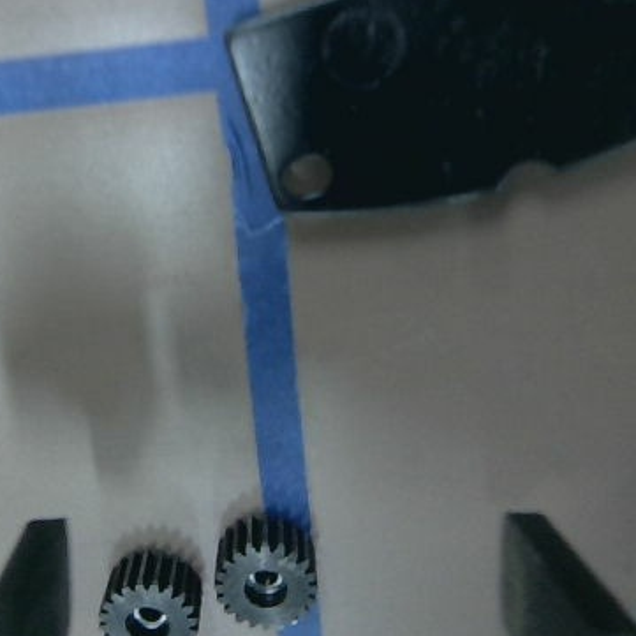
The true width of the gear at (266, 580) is 0.8 inches.
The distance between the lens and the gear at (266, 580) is 7.0 inches.
